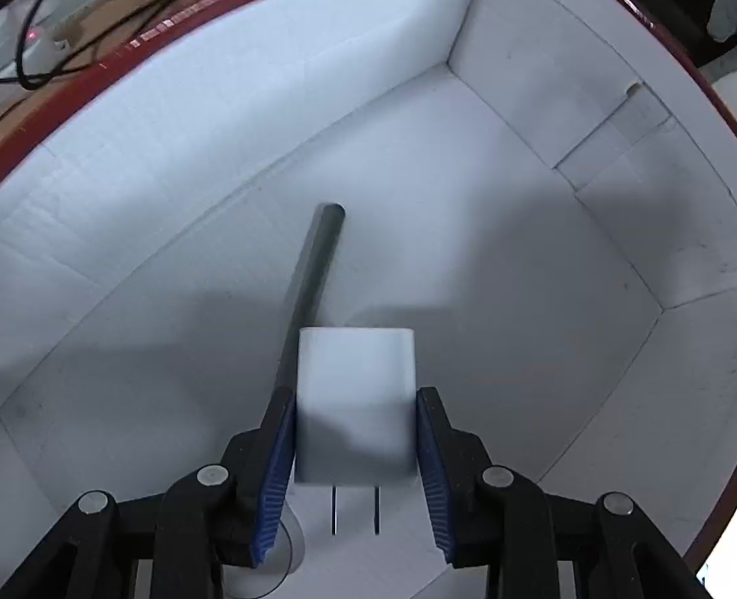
Prompt: Which one is more in the foreground, the surface at (411, 348) or the grey spoon at (316, 258)?
Response: the surface at (411, 348)

Prompt: Estimate the camera's range to the white charger plug at (355, 403). (Unit: cm)
Response: 11.2 cm

Prompt: Now determine: the surface at (590, 162) or the surface at (285, 25), which is farther from the camera?
Response: the surface at (590, 162)

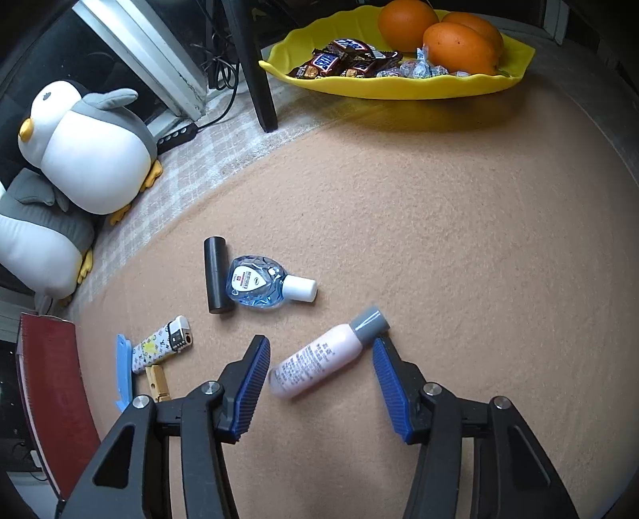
Prompt: Which one is more in the foreground, the wooden clothespin at (158, 383) or the pink bottle at (320, 359)?
Response: the pink bottle

Prompt: Estimate the camera's range to the blue clip at (124, 367). (Unit: cm)
Response: 16.0 cm

